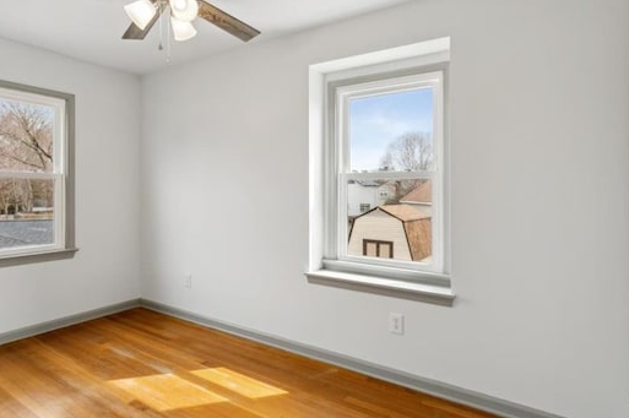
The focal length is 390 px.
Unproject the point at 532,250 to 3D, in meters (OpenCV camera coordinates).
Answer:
(1.23, 0.23, 2.26)

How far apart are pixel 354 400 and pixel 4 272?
3083mm

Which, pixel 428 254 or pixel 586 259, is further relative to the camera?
pixel 428 254

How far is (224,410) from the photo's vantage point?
234cm

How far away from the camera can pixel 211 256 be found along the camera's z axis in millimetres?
3695

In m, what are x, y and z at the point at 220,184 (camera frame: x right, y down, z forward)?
(-0.89, -0.23, 3.59)

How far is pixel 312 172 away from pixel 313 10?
1.18 m

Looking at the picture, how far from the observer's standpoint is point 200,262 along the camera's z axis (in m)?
3.79

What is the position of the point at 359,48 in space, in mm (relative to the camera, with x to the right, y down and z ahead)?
(326, -1169, 2811)

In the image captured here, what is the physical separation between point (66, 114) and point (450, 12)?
137 inches

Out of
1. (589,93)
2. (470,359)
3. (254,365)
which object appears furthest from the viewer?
(254,365)

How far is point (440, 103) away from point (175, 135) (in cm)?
259

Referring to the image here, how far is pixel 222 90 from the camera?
11.7ft

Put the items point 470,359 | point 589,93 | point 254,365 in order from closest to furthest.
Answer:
point 589,93 → point 470,359 → point 254,365

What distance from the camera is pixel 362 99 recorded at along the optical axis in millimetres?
3147

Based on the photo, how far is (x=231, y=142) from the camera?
3509 millimetres

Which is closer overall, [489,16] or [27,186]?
[489,16]

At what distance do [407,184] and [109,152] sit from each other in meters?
3.07

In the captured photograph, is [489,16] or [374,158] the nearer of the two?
[489,16]

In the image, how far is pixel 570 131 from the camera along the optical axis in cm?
213

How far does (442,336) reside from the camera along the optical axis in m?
2.56

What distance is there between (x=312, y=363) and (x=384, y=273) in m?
0.88

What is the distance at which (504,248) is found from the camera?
2344 millimetres
